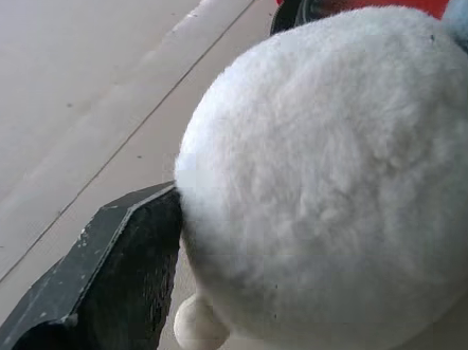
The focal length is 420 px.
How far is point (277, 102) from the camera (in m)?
0.077
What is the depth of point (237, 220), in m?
0.077
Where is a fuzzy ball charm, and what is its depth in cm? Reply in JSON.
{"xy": [340, 181], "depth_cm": 7.2}
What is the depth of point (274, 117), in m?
0.076
